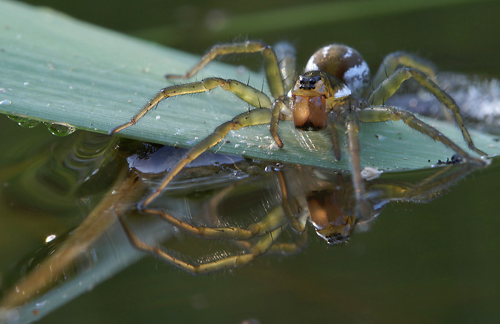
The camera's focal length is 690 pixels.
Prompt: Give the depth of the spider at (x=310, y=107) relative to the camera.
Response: 2.2 inches

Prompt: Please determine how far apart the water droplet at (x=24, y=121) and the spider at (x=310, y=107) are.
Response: 0.9 inches

